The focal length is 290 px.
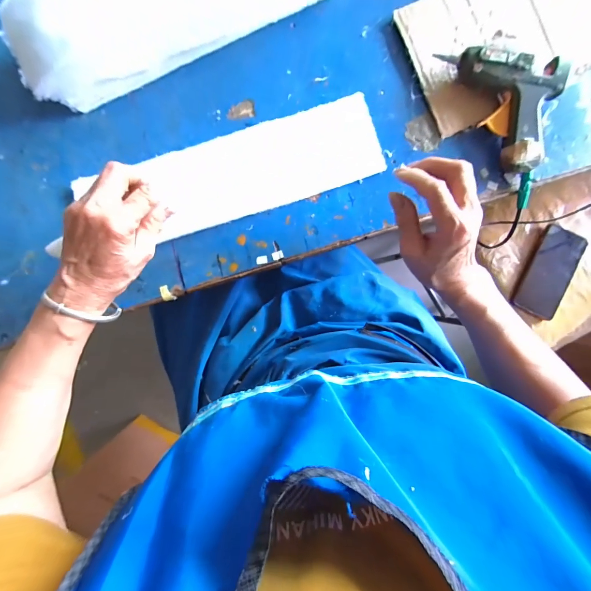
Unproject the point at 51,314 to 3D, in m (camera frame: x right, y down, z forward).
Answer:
(-0.202, 0.015, 0.241)

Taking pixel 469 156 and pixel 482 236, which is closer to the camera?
pixel 469 156

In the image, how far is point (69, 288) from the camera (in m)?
0.243

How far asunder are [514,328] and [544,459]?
17.3 centimetres

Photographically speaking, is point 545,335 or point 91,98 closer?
point 91,98

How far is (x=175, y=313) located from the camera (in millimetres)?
412

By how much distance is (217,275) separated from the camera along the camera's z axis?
33.3 centimetres

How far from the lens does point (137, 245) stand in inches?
10.31

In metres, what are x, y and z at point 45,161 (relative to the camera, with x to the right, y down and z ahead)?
(-0.278, -0.149, 0.323)

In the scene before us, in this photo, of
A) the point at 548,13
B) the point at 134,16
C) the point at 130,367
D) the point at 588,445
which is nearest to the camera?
the point at 588,445

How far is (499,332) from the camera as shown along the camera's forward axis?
0.908ft

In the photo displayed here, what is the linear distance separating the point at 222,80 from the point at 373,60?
170 millimetres

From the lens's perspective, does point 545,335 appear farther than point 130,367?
No

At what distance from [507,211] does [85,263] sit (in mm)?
686

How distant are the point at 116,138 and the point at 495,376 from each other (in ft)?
1.558

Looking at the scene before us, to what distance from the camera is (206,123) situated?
0.327m

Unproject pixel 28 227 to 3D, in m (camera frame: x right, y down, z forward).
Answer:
(-0.302, -0.077, 0.329)

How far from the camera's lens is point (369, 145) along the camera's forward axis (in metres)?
0.323

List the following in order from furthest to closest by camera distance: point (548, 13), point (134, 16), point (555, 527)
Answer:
point (548, 13), point (134, 16), point (555, 527)

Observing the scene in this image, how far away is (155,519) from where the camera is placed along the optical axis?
0.174m

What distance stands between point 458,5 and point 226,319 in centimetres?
45.2

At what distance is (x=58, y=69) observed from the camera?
0.934 feet

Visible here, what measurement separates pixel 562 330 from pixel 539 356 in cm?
37.2
